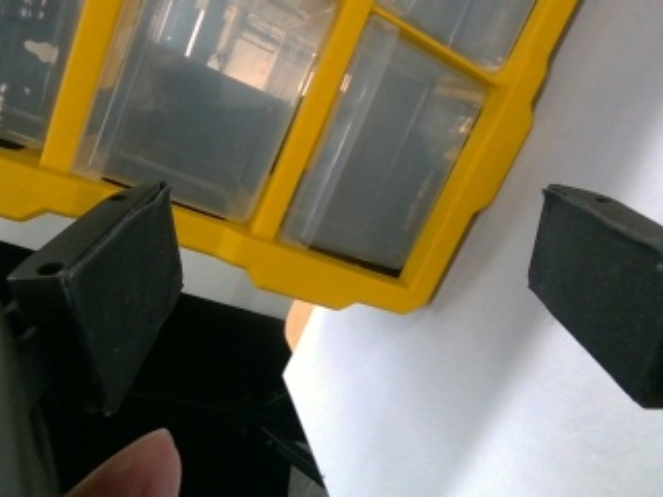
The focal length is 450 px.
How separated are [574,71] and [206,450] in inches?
52.76

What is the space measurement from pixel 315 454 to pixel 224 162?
231 mm

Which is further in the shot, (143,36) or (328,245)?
(328,245)

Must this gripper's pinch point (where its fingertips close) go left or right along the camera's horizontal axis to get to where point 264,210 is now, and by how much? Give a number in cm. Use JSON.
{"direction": "left", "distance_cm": 3.7}

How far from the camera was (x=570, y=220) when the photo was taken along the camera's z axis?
91 mm

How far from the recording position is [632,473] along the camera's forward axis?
6.05 inches

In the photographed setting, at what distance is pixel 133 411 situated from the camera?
44.81 inches

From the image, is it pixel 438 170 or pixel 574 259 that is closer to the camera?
pixel 574 259

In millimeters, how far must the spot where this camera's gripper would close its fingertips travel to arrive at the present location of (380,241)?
148

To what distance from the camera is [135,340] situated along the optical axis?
84 mm

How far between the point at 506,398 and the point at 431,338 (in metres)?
0.063

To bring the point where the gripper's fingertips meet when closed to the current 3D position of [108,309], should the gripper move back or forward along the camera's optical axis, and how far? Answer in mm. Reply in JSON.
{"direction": "back", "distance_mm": 32}

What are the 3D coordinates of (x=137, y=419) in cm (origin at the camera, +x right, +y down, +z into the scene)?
(-50.1, 44.2, 115.3)

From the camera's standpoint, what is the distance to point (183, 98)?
0.194 metres

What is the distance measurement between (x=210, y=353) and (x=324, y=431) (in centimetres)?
100.1

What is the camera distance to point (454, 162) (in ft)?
0.822

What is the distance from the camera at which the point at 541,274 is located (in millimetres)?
102

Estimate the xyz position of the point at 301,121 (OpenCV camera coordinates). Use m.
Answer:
(-0.014, -0.060, 0.211)

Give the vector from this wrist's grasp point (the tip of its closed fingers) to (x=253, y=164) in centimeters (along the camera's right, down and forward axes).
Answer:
(-4.1, -3.5, 10.6)

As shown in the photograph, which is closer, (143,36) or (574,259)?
(574,259)

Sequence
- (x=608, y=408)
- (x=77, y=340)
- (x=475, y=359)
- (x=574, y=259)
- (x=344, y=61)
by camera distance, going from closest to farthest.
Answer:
(x=77, y=340)
(x=574, y=259)
(x=608, y=408)
(x=344, y=61)
(x=475, y=359)

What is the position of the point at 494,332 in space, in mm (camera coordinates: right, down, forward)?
(81, 42, 224)

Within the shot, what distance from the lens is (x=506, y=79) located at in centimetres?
23.5

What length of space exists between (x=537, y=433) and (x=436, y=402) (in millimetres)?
64

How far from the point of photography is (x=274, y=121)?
210 mm

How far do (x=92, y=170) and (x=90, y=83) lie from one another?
3.5 centimetres

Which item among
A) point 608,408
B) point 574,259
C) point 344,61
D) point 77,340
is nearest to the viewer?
point 77,340
